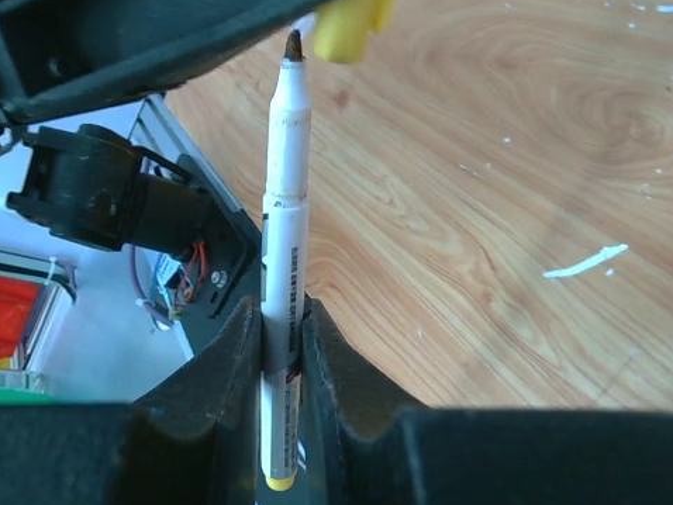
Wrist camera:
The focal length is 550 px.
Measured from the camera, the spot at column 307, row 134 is 106 millimeters away.
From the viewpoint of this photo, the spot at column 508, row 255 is 253 millimeters away.
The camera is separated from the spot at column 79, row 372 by 647 millimeters.
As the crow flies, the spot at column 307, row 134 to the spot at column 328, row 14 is 23 millimeters.
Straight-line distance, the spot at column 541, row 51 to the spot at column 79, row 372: 612 millimeters.
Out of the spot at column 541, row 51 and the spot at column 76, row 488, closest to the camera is the spot at column 76, row 488.
